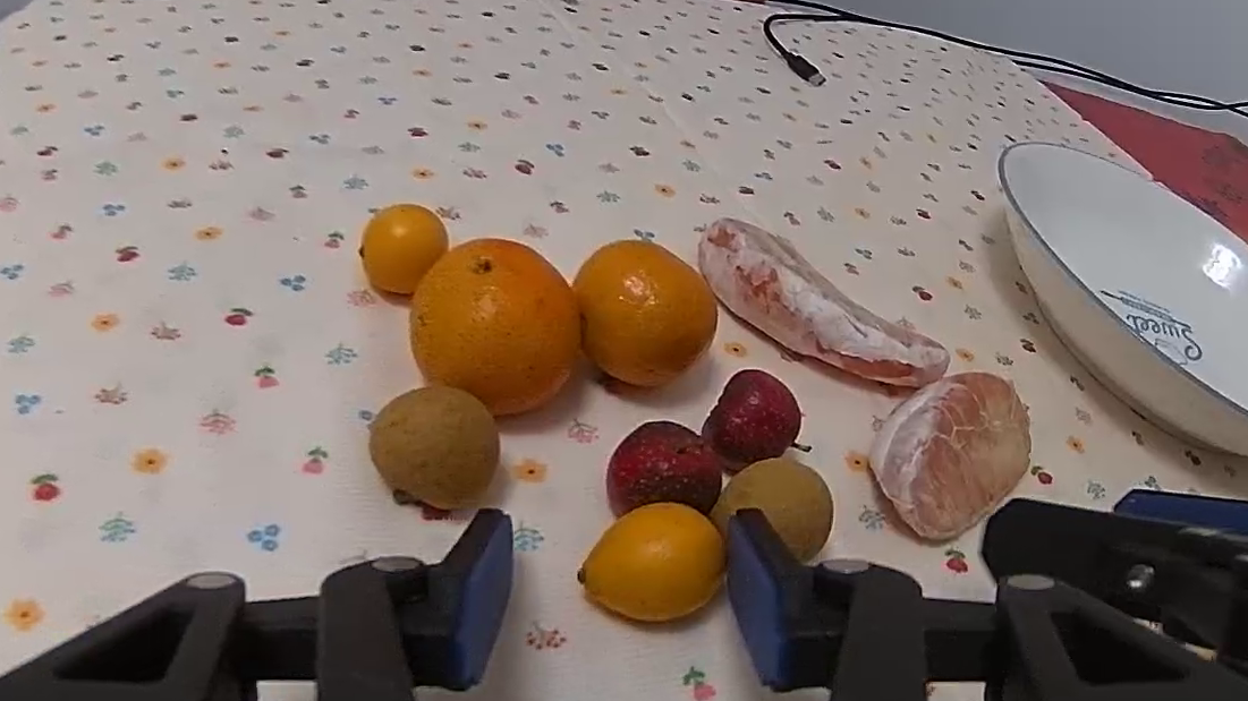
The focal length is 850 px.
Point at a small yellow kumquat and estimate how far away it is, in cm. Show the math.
Position in the image: (653, 562)
Endpoints: (629, 622), (687, 504)
Apparent size = sqrt((687 - 629)**2 + (622 - 504)**2) = 131 px
Actual size ~ 2.6 cm
Depth = focal length * actual size / apparent size = 850 * 2.6 / 131 = 16.9 cm
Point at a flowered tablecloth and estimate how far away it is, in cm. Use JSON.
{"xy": [122, 206], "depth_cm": 23.1}
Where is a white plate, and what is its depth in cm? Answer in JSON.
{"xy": [1064, 298], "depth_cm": 26.5}
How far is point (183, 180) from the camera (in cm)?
24.7
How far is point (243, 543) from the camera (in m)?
0.156
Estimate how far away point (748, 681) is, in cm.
16.1
